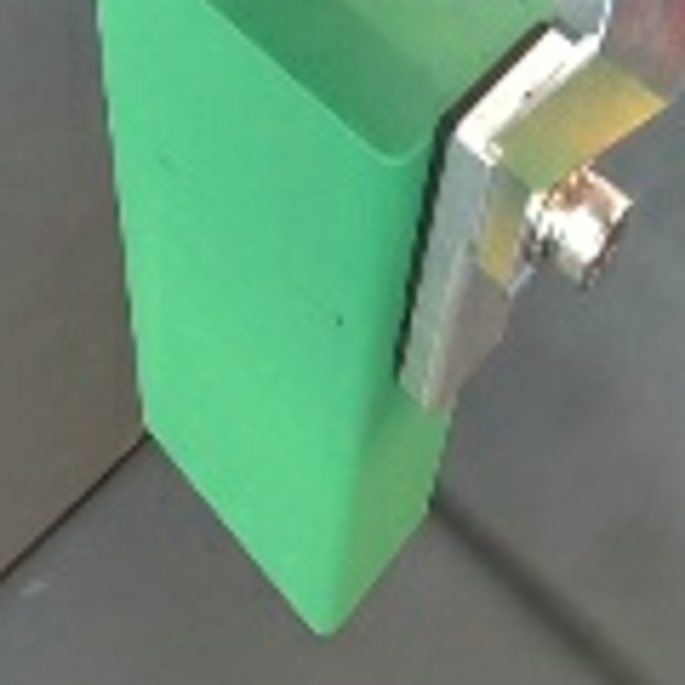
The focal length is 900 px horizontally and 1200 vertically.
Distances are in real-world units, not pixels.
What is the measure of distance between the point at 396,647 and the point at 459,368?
1.122 feet

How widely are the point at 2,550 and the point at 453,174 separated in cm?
40.5

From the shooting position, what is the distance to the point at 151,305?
18.3 centimetres

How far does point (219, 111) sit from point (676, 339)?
37.0 centimetres

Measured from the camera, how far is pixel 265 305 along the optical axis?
0.149 meters

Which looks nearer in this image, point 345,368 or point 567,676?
point 345,368

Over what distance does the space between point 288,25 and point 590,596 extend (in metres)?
0.387

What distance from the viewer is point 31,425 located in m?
0.466

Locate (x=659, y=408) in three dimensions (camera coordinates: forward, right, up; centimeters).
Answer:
(45.8, 15.4, -2.5)

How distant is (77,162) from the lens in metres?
0.483

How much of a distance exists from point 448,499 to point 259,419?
347 millimetres

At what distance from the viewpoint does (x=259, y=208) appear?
138 mm

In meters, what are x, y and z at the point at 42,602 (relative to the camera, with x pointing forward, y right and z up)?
(0.457, -0.159, -0.104)

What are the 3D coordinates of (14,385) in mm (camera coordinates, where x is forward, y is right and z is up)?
(460, -175, -17)

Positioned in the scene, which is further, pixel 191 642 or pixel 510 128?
pixel 191 642

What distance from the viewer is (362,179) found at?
11.8 centimetres

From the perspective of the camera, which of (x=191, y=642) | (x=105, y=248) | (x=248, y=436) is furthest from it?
(x=105, y=248)

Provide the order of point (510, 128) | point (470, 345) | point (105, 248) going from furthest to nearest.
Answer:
point (105, 248), point (470, 345), point (510, 128)

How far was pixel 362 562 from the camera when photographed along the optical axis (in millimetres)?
187

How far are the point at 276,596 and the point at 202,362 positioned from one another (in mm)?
311

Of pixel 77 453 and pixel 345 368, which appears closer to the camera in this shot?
pixel 345 368

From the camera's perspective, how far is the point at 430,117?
11.7 centimetres

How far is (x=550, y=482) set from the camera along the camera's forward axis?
0.478 m
